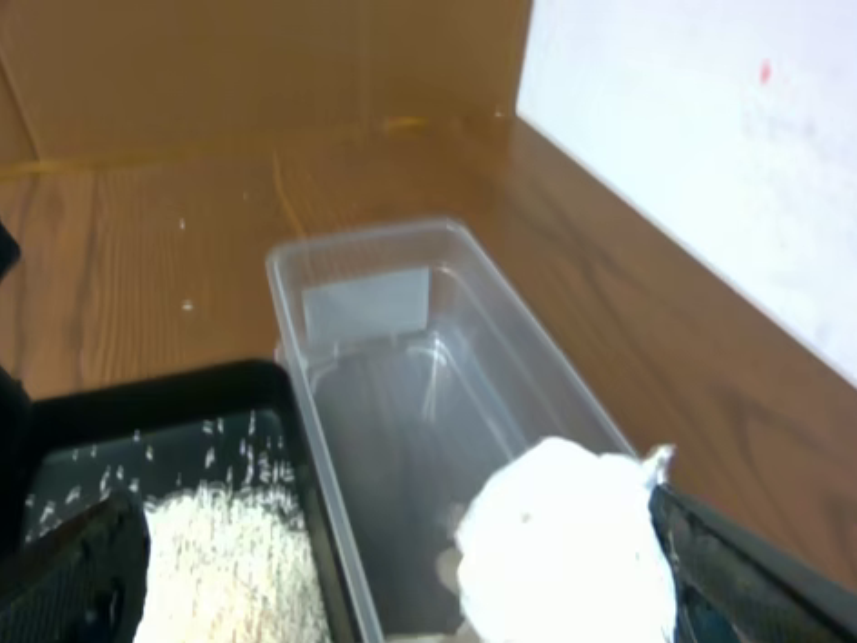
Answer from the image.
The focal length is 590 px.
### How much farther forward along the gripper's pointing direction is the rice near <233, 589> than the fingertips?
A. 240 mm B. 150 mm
B

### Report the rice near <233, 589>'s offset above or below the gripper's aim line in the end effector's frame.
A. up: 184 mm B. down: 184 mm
B

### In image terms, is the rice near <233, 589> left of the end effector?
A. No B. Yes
B

